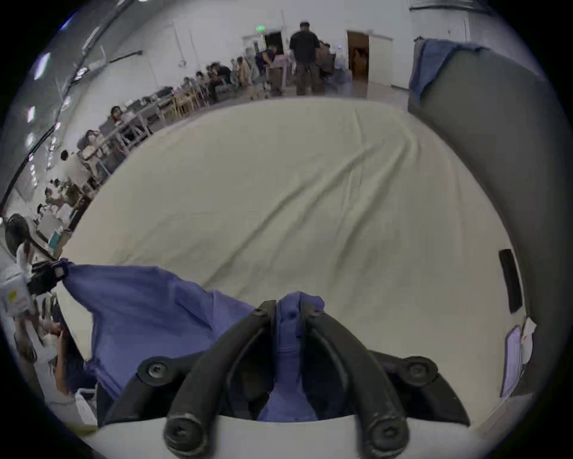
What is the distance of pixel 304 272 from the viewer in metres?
0.248

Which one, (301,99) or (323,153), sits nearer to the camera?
(323,153)

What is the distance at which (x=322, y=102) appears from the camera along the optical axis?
75.4cm

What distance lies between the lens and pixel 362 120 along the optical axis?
0.557m

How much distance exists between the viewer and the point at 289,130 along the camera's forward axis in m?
0.535

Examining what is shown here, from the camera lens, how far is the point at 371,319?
0.195 m

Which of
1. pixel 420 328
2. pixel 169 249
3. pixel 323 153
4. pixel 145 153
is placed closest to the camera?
pixel 420 328

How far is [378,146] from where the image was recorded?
42.7 centimetres

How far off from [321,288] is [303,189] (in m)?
0.207

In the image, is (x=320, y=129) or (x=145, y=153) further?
(x=145, y=153)

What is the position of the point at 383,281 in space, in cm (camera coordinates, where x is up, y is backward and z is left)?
(-7.8, -22.1, -14.7)

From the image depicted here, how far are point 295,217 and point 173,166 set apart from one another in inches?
21.02

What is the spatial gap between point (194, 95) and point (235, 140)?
5135 mm

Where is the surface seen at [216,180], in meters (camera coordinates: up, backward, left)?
(0.131, -0.413, 0.184)

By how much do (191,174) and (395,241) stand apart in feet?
1.825

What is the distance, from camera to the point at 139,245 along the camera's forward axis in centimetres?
32.2

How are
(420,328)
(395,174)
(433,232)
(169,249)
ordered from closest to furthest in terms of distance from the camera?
(420,328) → (433,232) → (169,249) → (395,174)

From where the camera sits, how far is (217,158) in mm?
482

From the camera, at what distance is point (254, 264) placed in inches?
10.46

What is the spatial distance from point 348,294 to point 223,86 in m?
5.021

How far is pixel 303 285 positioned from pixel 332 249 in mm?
75

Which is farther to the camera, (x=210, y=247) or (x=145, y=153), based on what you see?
(x=145, y=153)

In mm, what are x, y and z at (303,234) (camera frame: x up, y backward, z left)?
(-9, -286, -30)
